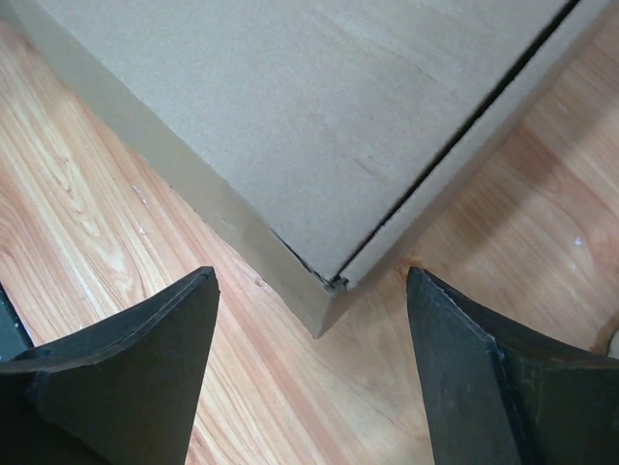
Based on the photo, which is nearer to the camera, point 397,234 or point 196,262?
point 397,234

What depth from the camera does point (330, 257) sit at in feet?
0.38

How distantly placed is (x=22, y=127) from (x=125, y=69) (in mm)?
159

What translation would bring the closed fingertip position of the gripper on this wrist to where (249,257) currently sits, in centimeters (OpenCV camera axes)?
(-2.1, -0.6, 3.6)

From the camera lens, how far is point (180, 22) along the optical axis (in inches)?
5.46

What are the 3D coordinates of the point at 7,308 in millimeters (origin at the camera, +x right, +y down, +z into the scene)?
(-187, 47, 255)

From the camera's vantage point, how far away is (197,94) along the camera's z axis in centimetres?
13.4

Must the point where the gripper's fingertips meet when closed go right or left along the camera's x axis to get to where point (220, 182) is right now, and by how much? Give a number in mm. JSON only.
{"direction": "left", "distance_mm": 23}

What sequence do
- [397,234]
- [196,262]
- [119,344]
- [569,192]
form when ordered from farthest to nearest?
[196,262] → [569,192] → [397,234] → [119,344]

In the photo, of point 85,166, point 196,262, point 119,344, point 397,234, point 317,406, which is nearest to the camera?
point 119,344

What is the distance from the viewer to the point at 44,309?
24.5 centimetres

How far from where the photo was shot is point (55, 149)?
0.800 ft

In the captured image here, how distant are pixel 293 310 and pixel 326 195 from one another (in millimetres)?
81

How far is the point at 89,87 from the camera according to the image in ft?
0.63

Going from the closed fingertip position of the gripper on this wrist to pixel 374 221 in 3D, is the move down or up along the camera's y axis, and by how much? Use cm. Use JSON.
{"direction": "up", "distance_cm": 2.0}

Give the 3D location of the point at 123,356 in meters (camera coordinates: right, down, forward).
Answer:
(-0.035, 0.023, 0.078)

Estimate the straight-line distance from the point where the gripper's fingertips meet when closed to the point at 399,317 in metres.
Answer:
0.05

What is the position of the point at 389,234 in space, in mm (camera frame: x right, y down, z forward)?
(22, 1, 114)

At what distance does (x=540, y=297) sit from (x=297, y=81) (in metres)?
0.12

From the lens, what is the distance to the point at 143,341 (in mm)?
87

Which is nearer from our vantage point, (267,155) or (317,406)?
(267,155)

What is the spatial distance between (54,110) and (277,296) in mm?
178

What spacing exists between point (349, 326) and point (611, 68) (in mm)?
140

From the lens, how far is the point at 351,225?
11.5 centimetres

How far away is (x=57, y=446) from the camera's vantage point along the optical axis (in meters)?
0.06

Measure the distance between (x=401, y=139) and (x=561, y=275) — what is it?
0.09 m

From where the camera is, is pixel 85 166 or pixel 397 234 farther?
pixel 85 166
